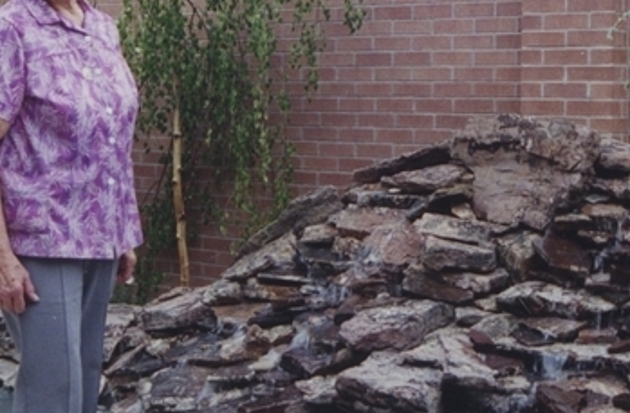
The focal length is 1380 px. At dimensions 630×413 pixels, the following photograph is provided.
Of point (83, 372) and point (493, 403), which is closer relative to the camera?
point (83, 372)

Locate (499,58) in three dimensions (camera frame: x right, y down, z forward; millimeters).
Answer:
(1019, -819, 7586)

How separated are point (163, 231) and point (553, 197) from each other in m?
3.37

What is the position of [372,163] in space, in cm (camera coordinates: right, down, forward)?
(34, -26, 818)

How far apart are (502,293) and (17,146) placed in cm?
297

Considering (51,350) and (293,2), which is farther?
(293,2)

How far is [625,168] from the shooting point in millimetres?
6353

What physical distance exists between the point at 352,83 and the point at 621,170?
2310 mm

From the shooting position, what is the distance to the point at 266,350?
21.8ft

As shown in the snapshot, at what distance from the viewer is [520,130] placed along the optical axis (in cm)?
659

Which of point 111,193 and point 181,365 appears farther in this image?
point 181,365

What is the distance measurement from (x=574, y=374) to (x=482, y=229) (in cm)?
103

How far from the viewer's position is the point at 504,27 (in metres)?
7.55

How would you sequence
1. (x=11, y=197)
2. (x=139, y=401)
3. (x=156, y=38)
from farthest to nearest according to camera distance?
(x=156, y=38) → (x=139, y=401) → (x=11, y=197)

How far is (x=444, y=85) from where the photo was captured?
7834 mm

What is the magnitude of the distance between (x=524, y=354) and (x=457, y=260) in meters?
0.70

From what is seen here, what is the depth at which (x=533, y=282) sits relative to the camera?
20.0 feet

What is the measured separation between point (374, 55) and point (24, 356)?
15.8 feet

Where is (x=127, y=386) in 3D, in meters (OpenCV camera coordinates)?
(-0.93, 0.90, 6.94)

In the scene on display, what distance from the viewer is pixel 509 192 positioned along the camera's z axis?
649 cm

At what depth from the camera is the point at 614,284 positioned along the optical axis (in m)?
6.01

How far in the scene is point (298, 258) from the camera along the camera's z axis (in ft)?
23.4

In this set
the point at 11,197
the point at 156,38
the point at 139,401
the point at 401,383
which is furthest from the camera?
the point at 156,38
